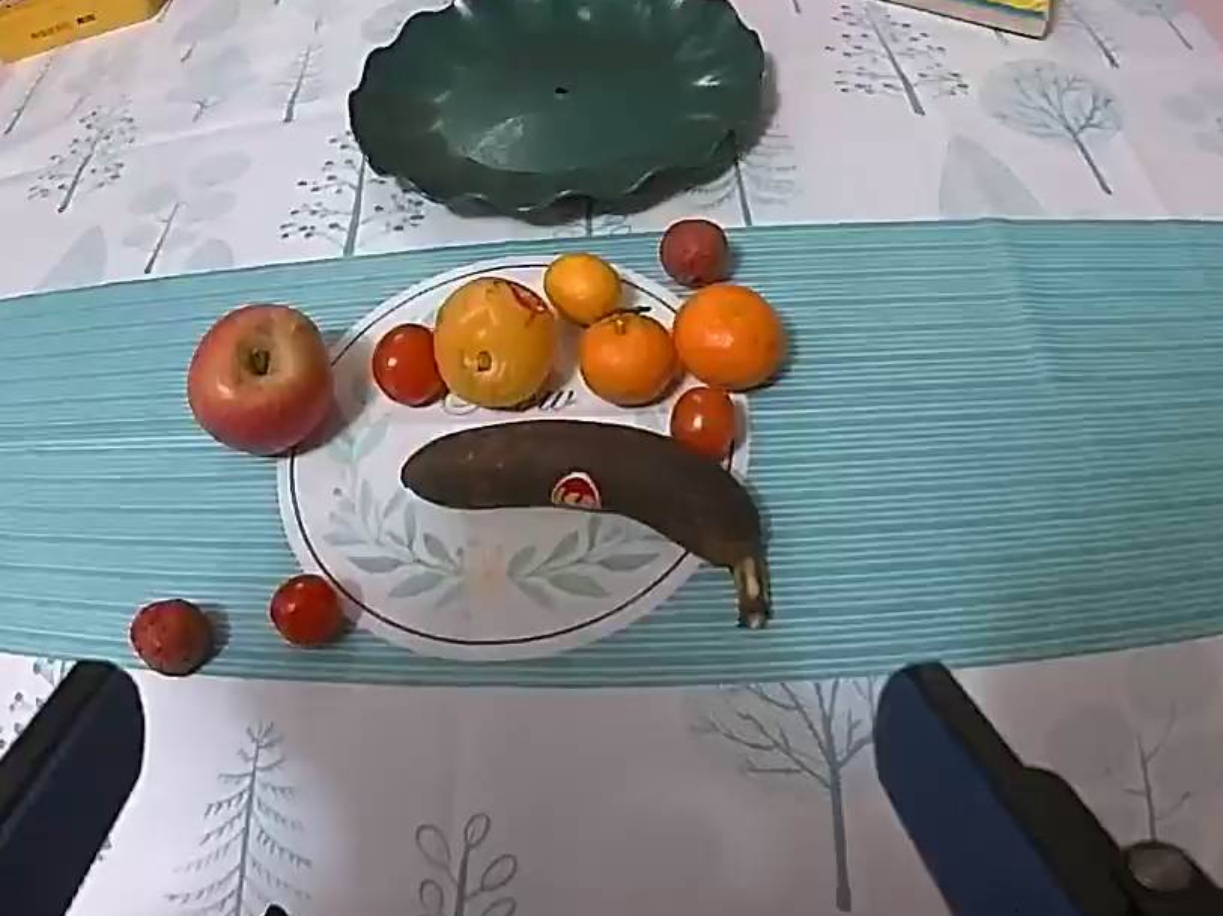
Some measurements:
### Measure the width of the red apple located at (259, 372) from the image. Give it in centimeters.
About 6.2cm.

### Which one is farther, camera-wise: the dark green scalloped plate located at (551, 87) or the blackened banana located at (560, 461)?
The dark green scalloped plate.

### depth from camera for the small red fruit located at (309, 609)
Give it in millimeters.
About 344mm.

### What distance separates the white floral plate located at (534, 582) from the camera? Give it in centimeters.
About 35.5cm.

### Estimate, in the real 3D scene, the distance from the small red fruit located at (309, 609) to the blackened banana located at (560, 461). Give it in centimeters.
About 11.3cm.

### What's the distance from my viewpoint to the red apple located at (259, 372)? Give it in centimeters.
About 38.6cm.

